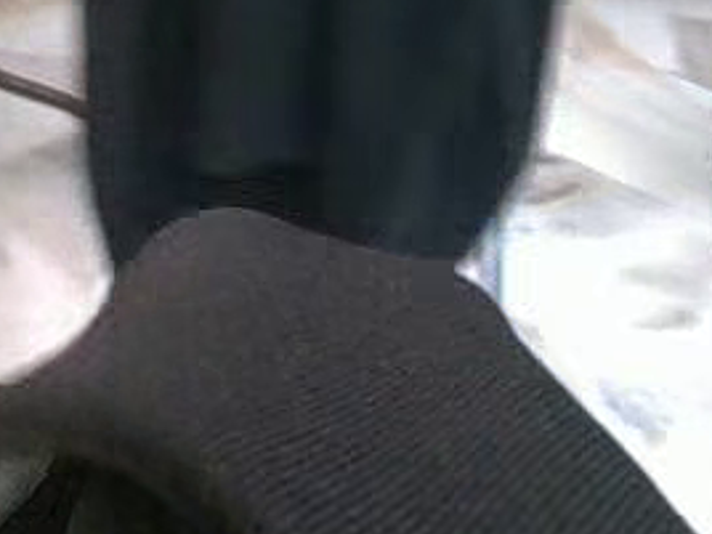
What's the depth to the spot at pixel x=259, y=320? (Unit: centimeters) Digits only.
7.4
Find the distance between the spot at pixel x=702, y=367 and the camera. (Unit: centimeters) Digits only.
130.3
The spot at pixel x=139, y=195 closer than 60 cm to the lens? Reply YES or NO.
YES
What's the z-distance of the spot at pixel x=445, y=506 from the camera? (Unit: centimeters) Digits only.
6.5
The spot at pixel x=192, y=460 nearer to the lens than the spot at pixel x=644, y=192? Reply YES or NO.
YES
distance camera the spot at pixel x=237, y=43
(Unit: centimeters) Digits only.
37.8
